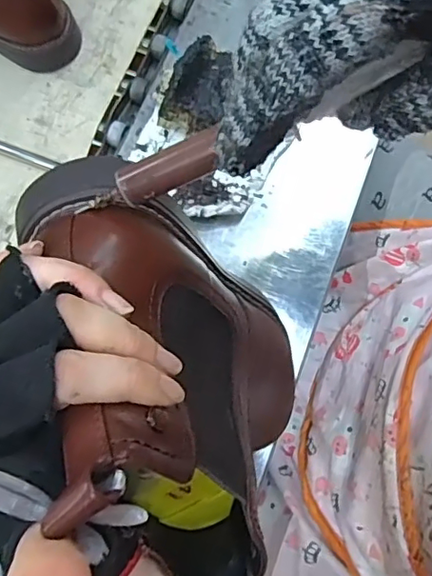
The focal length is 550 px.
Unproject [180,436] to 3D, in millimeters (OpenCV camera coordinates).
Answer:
(-12, 51, 203)

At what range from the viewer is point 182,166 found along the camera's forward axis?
0.235 meters

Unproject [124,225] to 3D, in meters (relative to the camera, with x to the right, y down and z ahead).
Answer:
(-0.041, -0.029, 0.250)

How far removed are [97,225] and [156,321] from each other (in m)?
0.050

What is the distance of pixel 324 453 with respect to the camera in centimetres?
47.4

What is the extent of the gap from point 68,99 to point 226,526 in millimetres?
464

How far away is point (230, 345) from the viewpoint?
294mm

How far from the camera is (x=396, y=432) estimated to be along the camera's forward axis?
1.230 ft

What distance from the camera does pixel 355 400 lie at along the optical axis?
462 mm

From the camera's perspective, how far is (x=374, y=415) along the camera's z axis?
40.2 cm

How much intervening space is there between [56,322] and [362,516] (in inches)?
11.96

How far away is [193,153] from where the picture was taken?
0.766 feet

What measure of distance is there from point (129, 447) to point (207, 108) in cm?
34.2

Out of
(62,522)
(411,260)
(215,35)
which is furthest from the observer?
(215,35)

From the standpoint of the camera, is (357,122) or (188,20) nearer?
(357,122)

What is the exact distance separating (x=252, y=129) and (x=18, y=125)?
449 mm

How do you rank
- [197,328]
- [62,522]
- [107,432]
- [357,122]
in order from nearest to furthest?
[62,522]
[107,432]
[357,122]
[197,328]

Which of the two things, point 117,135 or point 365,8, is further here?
point 117,135

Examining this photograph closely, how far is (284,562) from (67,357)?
370 mm

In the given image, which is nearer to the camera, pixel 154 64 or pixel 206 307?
pixel 206 307

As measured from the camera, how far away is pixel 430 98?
0.651ft

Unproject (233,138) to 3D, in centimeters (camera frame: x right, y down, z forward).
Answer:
(0.7, -5.6, 20.2)

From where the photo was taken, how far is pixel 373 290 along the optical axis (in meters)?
0.525
